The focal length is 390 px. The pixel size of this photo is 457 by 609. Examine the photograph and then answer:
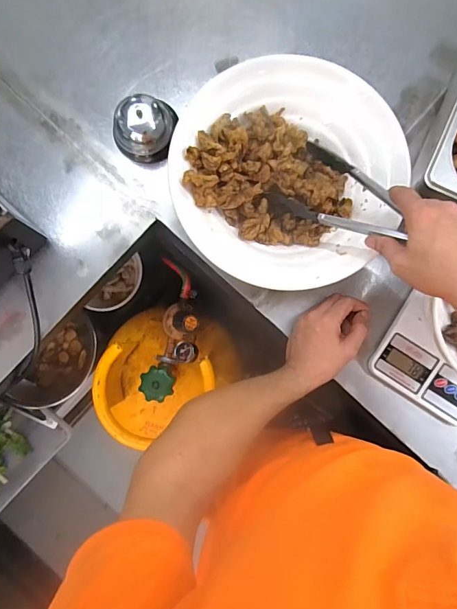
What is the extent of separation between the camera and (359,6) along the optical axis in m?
0.61

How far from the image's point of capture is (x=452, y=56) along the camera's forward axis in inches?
23.48

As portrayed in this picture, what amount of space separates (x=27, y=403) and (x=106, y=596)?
2.651 feet

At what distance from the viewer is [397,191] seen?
1.421ft

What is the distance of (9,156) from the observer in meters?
0.57

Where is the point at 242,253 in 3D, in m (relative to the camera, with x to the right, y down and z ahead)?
(0.018, -0.064, 0.495)

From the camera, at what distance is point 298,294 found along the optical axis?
21.92 inches

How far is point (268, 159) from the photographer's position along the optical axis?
53.0 centimetres

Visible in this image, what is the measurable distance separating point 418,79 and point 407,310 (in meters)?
0.36

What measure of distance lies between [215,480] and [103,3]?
69.9 centimetres

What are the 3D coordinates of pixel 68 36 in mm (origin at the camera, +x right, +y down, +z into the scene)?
(-245, -409, 594)

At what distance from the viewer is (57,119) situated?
57.7cm

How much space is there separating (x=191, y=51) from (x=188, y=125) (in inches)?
7.49

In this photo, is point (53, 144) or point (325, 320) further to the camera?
point (53, 144)

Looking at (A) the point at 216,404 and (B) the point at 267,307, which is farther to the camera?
(B) the point at 267,307

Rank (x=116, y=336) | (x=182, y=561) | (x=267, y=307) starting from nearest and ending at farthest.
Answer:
(x=182, y=561) < (x=267, y=307) < (x=116, y=336)

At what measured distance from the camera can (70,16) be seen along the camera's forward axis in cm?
59.9

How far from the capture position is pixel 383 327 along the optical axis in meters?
0.56

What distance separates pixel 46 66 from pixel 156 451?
22.77 inches

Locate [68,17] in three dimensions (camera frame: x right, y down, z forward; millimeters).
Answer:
(-248, -443, 600)

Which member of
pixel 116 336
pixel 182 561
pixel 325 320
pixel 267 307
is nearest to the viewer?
pixel 182 561

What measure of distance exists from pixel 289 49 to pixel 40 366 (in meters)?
0.85

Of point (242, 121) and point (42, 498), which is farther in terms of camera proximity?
point (42, 498)
